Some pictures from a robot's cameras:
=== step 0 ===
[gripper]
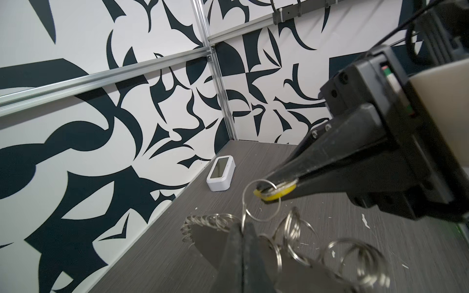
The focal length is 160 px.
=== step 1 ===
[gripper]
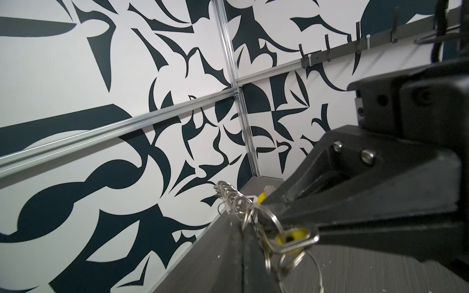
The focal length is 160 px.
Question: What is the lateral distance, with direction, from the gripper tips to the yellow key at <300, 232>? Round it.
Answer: Right 3 centimetres.

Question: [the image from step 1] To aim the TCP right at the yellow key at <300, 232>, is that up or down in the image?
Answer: Up.

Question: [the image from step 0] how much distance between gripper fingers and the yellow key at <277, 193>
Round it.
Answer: Roughly 3 centimetres.

